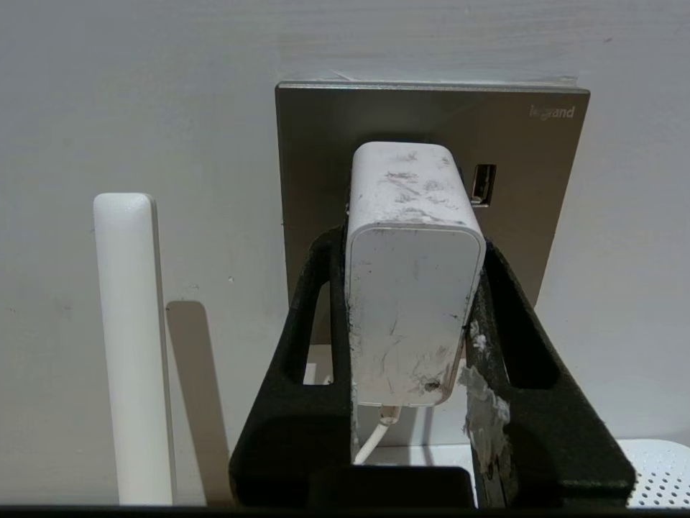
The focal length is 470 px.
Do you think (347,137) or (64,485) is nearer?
(347,137)

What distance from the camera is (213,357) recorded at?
0.614 ft

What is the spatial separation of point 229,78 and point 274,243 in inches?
2.18

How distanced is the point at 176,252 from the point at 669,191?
17.9 cm

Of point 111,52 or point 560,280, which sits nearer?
point 111,52

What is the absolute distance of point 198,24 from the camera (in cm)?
13.8

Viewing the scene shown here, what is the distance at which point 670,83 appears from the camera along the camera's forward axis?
5.92 inches

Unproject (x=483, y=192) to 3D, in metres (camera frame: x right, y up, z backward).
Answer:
(0.044, 0.021, -0.148)

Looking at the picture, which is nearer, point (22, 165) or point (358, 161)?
point (358, 161)

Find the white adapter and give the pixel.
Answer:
[415, 301]

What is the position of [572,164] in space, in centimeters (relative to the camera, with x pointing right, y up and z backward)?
(7.2, 3.0, -14.5)

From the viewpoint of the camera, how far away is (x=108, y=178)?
0.157 meters

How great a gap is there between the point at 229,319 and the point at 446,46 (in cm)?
12.2

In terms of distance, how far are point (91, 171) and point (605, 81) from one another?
0.171 meters

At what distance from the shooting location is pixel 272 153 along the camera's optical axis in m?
0.153

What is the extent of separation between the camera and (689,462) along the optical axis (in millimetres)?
201

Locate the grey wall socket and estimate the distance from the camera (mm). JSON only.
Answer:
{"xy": [519, 143], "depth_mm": 141}

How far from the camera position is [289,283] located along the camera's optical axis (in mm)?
168

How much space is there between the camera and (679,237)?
0.174 metres
